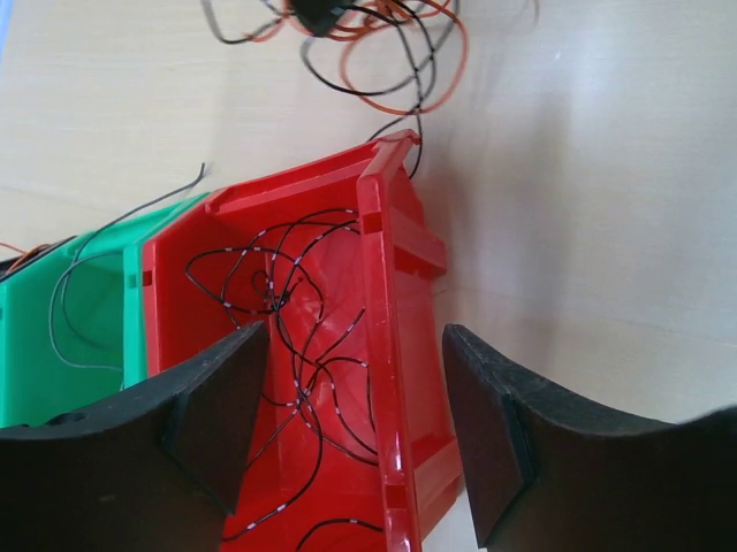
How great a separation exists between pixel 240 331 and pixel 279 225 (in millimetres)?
119

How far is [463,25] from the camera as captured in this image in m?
0.23

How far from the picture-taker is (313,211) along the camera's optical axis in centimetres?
22.9

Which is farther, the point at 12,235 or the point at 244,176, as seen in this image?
the point at 12,235

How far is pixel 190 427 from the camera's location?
8.8cm

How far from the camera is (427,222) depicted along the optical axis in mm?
229

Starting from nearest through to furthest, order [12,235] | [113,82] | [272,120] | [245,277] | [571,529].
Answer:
[571,529]
[245,277]
[272,120]
[113,82]
[12,235]

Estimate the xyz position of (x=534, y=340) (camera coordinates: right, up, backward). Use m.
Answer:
(0.073, -0.026, -0.201)

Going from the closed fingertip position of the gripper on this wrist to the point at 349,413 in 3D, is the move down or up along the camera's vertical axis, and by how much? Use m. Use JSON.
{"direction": "down", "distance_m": 0.052}

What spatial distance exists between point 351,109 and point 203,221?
0.341 feet

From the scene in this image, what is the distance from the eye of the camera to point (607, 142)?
19.5 centimetres

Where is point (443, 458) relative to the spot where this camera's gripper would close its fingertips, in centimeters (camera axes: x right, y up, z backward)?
(3.5, -5.6, -3.5)

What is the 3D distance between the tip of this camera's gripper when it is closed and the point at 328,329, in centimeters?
9.8

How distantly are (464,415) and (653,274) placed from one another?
4.61 inches

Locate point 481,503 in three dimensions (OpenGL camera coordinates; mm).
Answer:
(25, -51, -104)

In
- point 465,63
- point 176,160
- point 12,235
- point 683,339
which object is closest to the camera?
point 683,339

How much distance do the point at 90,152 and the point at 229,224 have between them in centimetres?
21.4

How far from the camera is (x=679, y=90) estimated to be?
0.607 ft

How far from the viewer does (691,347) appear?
175 mm

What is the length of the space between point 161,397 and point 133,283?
0.14 m

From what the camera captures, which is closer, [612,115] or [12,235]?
[612,115]

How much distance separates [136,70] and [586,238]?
13.79 inches

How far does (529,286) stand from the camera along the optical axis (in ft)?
0.67

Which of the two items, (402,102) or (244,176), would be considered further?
(244,176)

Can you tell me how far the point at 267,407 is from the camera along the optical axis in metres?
0.25

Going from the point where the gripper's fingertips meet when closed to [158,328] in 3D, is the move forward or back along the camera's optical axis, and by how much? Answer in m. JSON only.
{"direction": "forward", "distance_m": 0.050}

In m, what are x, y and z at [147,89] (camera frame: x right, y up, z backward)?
(-0.171, 0.148, -0.341)
